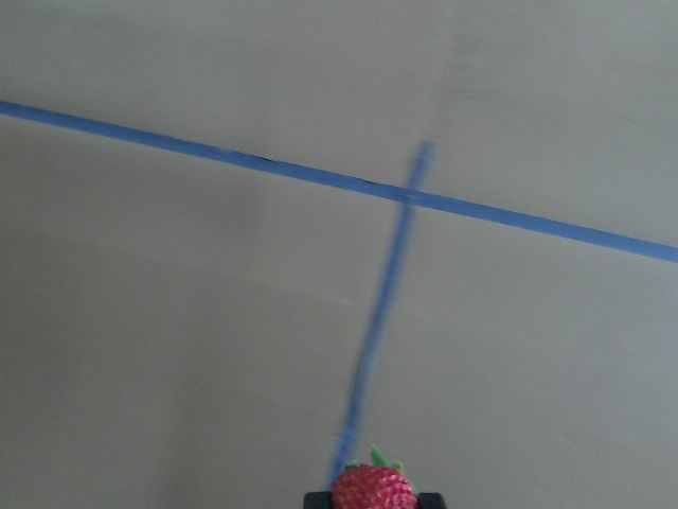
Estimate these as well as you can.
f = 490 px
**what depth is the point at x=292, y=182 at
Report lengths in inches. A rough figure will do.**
13 inches.

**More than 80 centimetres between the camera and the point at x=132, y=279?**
No.

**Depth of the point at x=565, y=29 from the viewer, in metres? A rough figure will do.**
0.32 metres.

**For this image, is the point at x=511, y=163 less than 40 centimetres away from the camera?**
Yes.

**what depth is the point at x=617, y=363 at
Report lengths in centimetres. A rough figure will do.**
31 centimetres.

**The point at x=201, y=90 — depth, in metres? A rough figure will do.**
0.33 metres.

